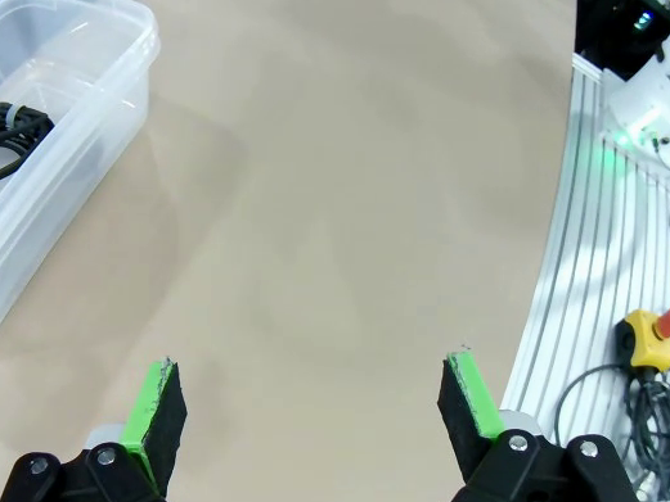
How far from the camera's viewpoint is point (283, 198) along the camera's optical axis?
1.326ft

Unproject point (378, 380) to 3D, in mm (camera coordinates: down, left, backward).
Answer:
(102, -35, -355)

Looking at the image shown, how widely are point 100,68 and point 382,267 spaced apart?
32.6 centimetres

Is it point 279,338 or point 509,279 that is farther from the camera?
point 509,279

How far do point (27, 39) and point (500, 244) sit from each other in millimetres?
524

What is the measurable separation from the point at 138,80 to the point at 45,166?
11.4 cm

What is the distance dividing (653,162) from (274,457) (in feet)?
2.884

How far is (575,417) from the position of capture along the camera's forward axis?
531mm

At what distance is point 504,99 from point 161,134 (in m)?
0.399

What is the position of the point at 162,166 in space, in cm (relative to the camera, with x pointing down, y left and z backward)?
(-7.6, 15.3, -39.2)

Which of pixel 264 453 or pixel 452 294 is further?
pixel 452 294

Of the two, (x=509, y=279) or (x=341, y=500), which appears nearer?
(x=341, y=500)

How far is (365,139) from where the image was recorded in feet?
1.482

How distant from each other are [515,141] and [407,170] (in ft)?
0.509

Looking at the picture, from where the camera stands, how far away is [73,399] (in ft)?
0.971

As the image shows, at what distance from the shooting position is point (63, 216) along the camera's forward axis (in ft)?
1.076

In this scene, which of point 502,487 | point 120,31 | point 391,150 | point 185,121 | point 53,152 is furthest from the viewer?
point 391,150

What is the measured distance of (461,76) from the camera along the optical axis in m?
0.527

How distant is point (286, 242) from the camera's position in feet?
1.269

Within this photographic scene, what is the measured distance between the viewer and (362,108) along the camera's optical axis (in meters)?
0.467

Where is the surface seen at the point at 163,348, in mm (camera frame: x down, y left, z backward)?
(74, 128, -329)

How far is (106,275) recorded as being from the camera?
341mm

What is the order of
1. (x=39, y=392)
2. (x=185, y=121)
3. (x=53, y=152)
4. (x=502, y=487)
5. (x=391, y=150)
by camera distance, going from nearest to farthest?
(x=502, y=487) → (x=53, y=152) → (x=39, y=392) → (x=185, y=121) → (x=391, y=150)
